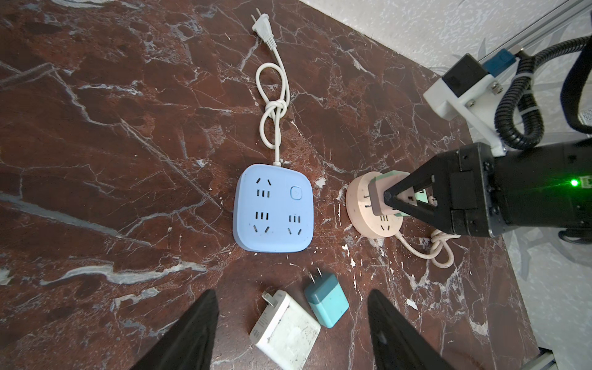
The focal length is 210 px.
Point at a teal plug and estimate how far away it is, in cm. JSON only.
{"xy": [325, 297], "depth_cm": 25.2}
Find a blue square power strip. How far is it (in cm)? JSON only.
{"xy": [274, 211], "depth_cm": 24.9}
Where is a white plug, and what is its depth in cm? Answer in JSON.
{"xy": [284, 333], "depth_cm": 21.6}
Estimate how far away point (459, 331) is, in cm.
37.8
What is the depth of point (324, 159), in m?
0.346
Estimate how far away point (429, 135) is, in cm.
51.9
